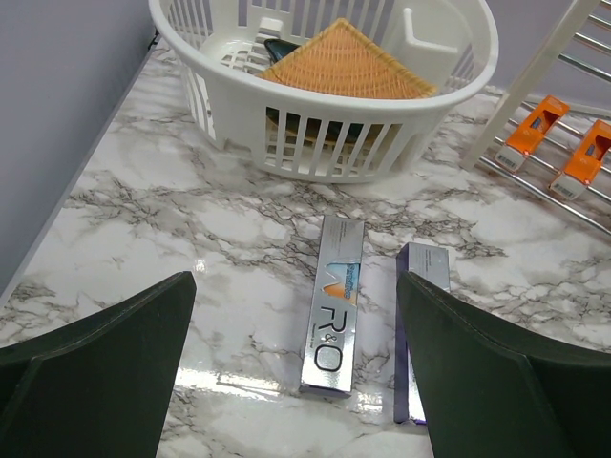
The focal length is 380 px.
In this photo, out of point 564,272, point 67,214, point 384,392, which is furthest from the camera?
point 564,272

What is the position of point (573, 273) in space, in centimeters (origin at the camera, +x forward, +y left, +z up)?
(48.1, -34.5, -5.2)

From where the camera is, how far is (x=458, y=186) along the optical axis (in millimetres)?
531

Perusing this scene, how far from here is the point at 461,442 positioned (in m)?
0.087

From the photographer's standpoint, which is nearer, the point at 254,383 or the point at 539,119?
the point at 254,383

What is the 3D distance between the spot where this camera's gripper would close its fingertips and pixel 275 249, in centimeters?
29.4

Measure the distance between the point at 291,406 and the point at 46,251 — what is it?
1.018 feet

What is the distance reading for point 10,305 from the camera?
36.9cm

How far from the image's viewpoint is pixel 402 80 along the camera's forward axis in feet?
1.597

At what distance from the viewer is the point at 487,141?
0.504 m

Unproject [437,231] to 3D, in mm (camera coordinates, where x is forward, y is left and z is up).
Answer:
(486, -169, 3)

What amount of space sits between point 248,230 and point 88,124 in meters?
0.282

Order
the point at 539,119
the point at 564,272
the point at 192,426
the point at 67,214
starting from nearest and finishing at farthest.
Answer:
the point at 192,426, the point at 67,214, the point at 564,272, the point at 539,119

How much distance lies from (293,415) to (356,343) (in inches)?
3.78

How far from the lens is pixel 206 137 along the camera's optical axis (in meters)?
0.494

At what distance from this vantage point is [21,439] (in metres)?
0.064

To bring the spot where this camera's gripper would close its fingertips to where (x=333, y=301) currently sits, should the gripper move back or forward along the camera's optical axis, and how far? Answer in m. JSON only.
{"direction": "forward", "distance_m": 0.225}

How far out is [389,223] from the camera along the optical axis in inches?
18.97

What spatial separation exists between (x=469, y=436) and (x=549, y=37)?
0.458 metres

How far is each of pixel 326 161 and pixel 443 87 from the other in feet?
0.767

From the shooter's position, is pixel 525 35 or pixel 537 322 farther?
pixel 525 35

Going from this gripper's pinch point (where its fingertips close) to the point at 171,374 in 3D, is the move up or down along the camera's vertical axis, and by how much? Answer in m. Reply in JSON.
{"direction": "down", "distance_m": 0.029}

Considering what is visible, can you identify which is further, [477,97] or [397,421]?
[477,97]

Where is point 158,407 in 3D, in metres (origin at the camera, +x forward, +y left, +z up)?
(0.114, 0.046, -0.054)

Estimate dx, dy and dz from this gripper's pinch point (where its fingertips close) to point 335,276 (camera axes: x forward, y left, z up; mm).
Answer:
(240, -35, -26)

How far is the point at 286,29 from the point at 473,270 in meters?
0.465

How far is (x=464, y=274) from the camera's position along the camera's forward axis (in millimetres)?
459
